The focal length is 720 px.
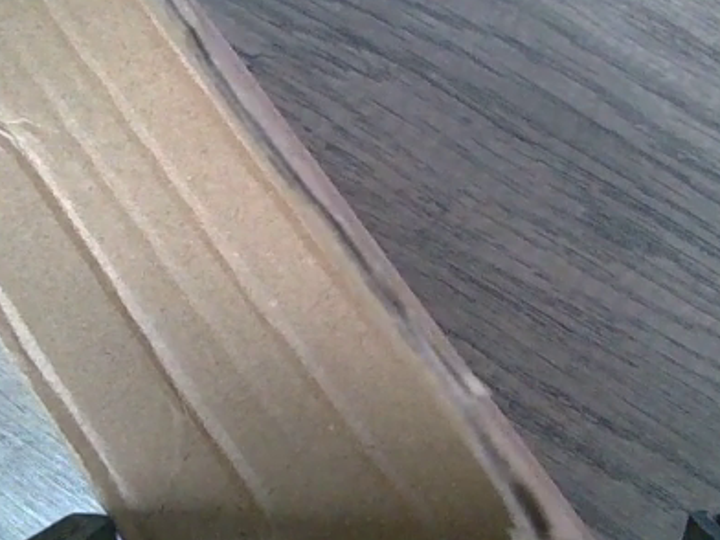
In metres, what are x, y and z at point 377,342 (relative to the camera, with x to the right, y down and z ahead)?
(0.002, 0.009, 0.090)

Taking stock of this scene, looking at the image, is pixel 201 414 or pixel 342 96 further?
pixel 342 96

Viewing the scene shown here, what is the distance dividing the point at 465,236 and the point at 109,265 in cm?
11.3

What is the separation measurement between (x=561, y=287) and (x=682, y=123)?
0.189 ft

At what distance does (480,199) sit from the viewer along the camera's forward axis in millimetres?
195

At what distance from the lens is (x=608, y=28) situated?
20.3cm

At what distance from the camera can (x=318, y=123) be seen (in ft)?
0.669

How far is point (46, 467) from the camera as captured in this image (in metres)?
0.189

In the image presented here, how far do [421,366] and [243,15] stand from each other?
15.7 cm

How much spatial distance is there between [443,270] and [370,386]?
105 mm

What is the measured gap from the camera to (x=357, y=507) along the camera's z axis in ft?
0.285

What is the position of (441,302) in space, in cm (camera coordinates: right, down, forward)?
(2.2, 0.9, 18.9)

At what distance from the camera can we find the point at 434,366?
0.088 metres

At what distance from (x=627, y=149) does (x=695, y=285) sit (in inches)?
1.62

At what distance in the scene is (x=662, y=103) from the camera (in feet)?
0.645

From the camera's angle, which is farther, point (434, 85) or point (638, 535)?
point (434, 85)

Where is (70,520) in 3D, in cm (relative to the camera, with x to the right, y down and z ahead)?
(-3.7, 3.2, 9.1)

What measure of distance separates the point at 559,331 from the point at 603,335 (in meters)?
0.011

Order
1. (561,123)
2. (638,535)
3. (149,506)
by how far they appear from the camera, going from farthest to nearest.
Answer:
(561,123)
(638,535)
(149,506)

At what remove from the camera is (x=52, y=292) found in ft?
0.327

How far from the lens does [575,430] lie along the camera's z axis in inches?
7.06

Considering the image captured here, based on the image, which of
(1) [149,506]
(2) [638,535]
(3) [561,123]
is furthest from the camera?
(3) [561,123]

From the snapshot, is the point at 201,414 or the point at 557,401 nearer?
the point at 201,414
